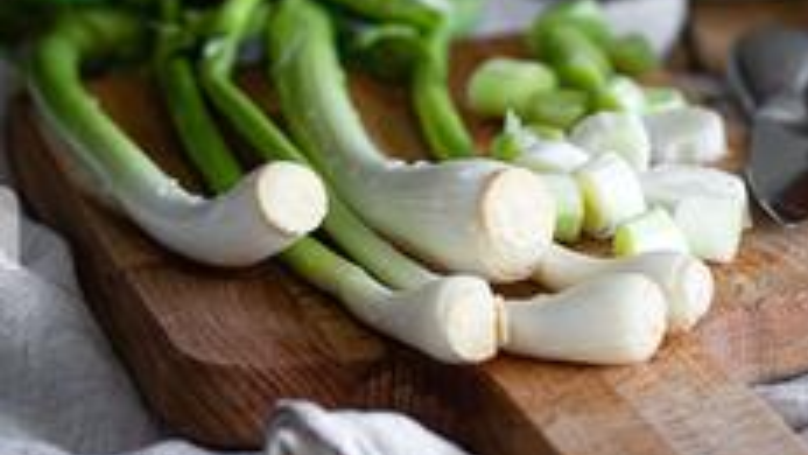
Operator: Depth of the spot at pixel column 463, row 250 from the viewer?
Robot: 87.1 cm.
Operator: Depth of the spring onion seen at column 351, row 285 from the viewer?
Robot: 88.3 cm.
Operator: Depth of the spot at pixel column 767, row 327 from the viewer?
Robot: 88.6 cm.
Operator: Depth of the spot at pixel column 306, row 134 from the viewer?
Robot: 95.8 cm.
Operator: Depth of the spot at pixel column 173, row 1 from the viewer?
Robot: 104.4 cm.
